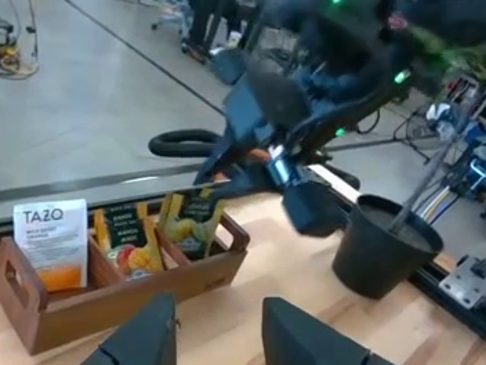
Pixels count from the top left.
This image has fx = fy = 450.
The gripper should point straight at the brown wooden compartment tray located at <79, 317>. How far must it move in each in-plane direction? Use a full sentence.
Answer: The lateral and vertical move bringing the gripper in line with the brown wooden compartment tray located at <79, 317> is 96 mm to the left and 129 mm down.
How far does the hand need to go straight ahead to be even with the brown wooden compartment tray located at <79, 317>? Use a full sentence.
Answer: In the pointing direction, the distance still to close between the jaws and the brown wooden compartment tray located at <79, 317> is 221 mm.
